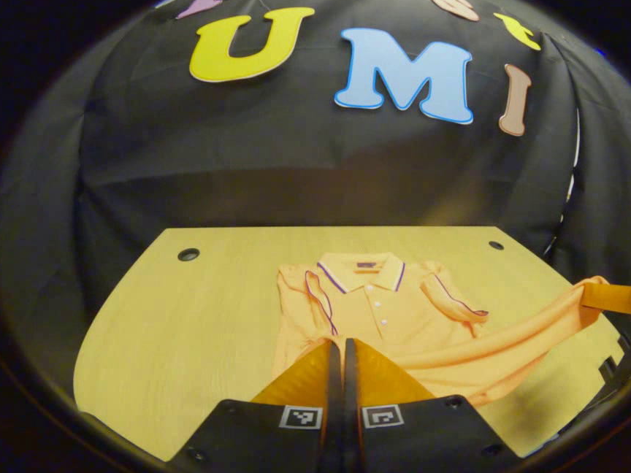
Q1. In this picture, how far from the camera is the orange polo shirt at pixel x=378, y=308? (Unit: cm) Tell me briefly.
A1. Roughly 36.4 cm from the viewpoint.

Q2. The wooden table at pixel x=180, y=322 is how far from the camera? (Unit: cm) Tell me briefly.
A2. Its depth is about 31.8 cm.

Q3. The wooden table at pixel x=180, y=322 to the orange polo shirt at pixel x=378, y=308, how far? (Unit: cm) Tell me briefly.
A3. About 33.6 cm, straight-line.

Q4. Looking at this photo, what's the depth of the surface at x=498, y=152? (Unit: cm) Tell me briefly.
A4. The camera is 54.4 cm from the surface at x=498, y=152.

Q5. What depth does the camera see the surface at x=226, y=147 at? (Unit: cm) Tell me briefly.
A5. The depth is 55.0 cm.

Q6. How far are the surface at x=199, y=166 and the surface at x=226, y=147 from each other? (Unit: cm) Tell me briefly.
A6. My estimate is 9.6 cm.

